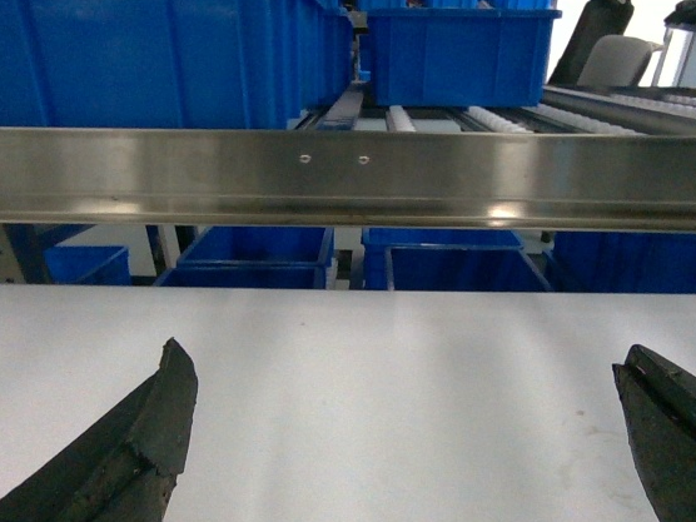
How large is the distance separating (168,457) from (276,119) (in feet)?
1.503

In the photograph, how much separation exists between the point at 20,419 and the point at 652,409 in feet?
1.605

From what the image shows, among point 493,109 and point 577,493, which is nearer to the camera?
point 577,493

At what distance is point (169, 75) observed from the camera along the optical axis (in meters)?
0.485

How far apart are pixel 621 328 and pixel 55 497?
56.3 cm

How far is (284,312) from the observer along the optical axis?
551mm

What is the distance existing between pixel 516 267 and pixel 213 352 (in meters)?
0.887

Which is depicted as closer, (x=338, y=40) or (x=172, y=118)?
(x=172, y=118)

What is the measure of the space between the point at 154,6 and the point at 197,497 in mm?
416

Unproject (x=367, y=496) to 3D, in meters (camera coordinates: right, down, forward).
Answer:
(0.014, 0.168, 0.362)

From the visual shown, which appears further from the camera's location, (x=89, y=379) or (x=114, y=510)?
(x=89, y=379)

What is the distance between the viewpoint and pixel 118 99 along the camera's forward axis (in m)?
0.500

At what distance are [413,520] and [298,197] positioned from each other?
1.026ft

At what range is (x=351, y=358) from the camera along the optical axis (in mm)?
488

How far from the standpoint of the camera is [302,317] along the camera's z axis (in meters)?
0.544

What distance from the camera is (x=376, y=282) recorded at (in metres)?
1.293

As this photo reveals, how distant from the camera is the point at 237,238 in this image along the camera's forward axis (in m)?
1.558

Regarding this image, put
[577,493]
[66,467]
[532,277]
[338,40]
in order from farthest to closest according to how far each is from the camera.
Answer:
[532,277] > [338,40] > [577,493] > [66,467]

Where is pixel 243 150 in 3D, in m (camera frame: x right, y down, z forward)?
(-0.101, -0.107, 0.494)

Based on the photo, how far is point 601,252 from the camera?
92.8 cm

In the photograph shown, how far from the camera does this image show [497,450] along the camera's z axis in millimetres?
393

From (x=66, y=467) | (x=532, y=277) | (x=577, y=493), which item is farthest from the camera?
(x=532, y=277)

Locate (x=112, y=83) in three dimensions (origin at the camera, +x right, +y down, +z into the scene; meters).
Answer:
(-0.227, -0.172, 0.494)
